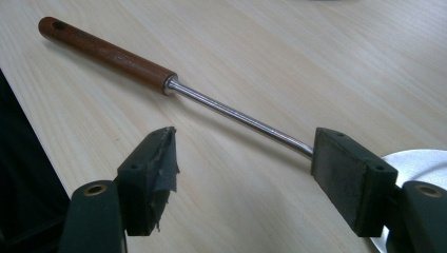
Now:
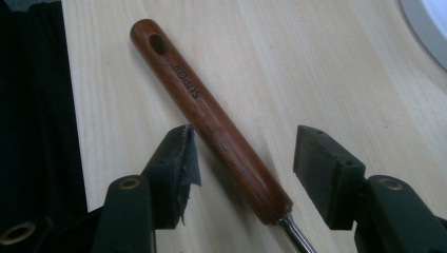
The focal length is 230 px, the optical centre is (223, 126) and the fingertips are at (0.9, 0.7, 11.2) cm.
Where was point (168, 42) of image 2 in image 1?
[66, 24]
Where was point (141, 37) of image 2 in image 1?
[46, 25]
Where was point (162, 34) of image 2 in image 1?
[61, 21]
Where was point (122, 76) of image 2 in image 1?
[44, 60]
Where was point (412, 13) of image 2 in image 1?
out of view
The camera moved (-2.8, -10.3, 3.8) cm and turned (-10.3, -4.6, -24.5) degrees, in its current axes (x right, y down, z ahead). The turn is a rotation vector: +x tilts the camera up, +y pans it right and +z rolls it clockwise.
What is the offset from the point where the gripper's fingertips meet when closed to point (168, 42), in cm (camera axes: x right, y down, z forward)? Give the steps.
Match in image 1: (66, 24)
Lens distortion: small
Without the rotation = (66, 24) rotated by (10.3, 4.6, 24.5) degrees = (142, -83)
Parallax in y = -83 − 42 = -125 px
Pixels from centre = -83 − 126 = -209 px
Depth = (focal length × move down − pixels from centre × move ahead) ÷ parallax = (230 × (-10.3) − (-209) × 3.8) ÷ (-125) = (-2369 − (-794.2)) ÷ (-125) = -1574.8 ÷ (-125) = 12.6 cm
Right of the camera = (x − centre x) × depth ÷ focal length = (168 − 223) × 12.6 ÷ 230 = -3.0 cm
Down from the camera = (y − centre y) × depth ÷ focal length = (42 − 126) × 12.6 ÷ 230 = -4.6 cm
Offset = (right, down, depth) − fingertips = (-3.0, -4.6, 12.6) − (0.9, 0.7, 11.2) = (-3.9, -5.3, 1.4) cm
Between the fingers? no
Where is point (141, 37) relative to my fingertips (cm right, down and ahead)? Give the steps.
Match in image 1: (46, 25)
Lens distortion: small
Without the rotation = (46, 25) rotated by (10.3, 4.6, 24.5) degrees = (123, -90)
Parallax in y = -90 − 37 = -127 px
Pixels from centre = -90 − 126 = -216 px
Depth = (focal length × move down − pixels from centre × move ahead) ÷ parallax = (230 × (-10.3) − (-216) × 3.8) ÷ (-127) = (-2369 − (-820.8)) ÷ (-127) = -1548.2 ÷ (-127) = 12.2 cm
Right of the camera = (x − centre x) × depth ÷ focal length = (141 − 223) × 12.2 ÷ 230 = -4.3 cm
Down from the camera = (y − centre y) × depth ÷ focal length = (37 − 126) × 12.2 ÷ 230 = -4.7 cm
Offset = (right, down, depth) − fingertips = (-4.3, -4.7, 12.2) − (0.9, 0.7, 11.2) = (-5.2, -5.4, 1.0) cm
Between the fingers? no
